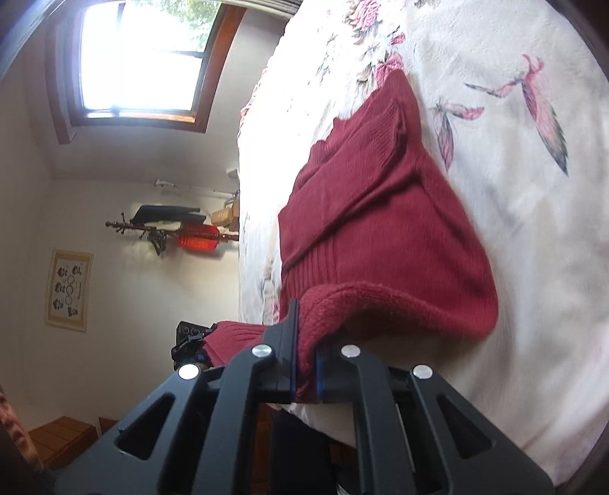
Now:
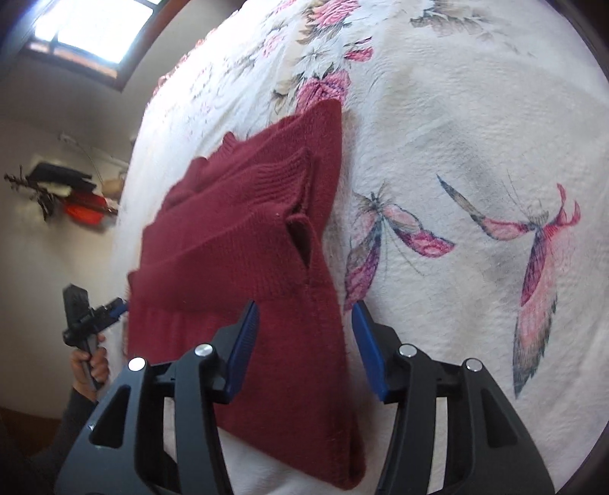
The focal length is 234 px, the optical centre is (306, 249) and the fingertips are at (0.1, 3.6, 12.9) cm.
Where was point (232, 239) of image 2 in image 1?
[366, 167]
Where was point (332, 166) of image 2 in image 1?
[412, 102]
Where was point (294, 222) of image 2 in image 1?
[403, 134]
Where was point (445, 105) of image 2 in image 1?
[452, 47]
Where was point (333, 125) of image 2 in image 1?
[403, 82]
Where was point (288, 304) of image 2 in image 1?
[414, 184]
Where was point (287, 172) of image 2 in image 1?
[388, 115]
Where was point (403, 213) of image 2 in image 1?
[454, 105]
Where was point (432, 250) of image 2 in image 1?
[475, 115]
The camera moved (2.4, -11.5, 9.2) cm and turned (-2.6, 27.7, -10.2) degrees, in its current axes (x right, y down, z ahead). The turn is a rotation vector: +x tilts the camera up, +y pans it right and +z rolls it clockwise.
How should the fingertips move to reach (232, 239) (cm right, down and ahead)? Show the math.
In image 1: (366, 167)
Lens distortion: too large to triangulate
Depth ≈ 18.9 cm
Right of the camera ≈ -6.2 cm
Down from the camera ≈ -0.8 cm
Offset = (right, down, depth) - fingertips = (-6.2, -0.8, 18.9) - (0.1, 3.6, 12.9) = (-6.3, -4.4, 6.0) cm
Is that point where the fingertips would close? no
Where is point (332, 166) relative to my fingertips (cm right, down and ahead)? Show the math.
In image 1: (412, 102)
Lens distortion: too large to triangulate
Depth ≈ 16.6 cm
Right of the camera ≈ 2.0 cm
Down from the camera ≈ -6.2 cm
Offset = (right, down, depth) - fingertips = (2.0, -6.2, 16.6) - (0.1, 3.6, 12.9) = (1.9, -9.8, 3.7) cm
Is that point where the fingertips would close? no
